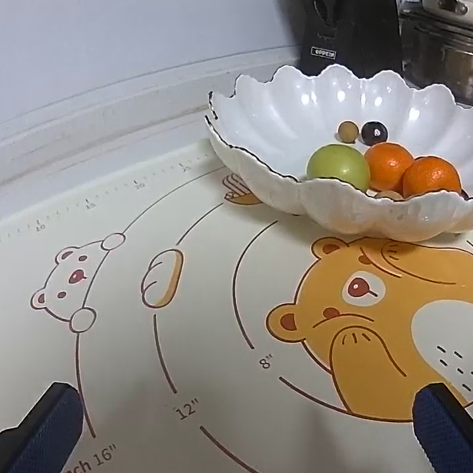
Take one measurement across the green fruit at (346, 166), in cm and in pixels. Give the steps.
Actual size ~ 4.5 cm
Edge pixels: (310, 157), (370, 172)
Size in pixels = sqrt((370 - 310)**2 + (172 - 157)**2) = 62 px
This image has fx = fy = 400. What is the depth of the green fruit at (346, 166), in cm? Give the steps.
Distance = focal length * actual size / size in pixels = 400 * 4.5 / 62 = 29.0 cm
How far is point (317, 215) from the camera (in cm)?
24.8
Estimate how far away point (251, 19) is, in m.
0.474
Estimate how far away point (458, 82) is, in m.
0.533
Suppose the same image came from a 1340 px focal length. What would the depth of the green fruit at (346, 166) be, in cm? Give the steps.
Distance = focal length * actual size / size in pixels = 1340 * 4.5 / 62 = 97.3 cm
